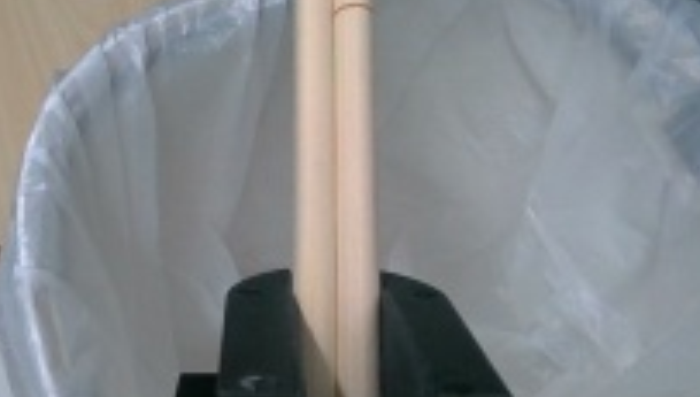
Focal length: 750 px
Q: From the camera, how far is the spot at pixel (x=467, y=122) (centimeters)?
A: The depth is 33.1 cm.
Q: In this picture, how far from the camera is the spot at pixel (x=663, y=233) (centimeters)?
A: Maybe 24.6 cm.
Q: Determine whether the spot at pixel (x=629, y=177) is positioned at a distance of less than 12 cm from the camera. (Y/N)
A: N
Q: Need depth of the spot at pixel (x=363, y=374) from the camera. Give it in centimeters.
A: It's 9.7 cm away.
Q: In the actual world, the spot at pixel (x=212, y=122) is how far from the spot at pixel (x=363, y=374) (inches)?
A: It comes to 6.8 in.
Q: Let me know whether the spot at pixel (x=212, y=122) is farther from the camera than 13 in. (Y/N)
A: N
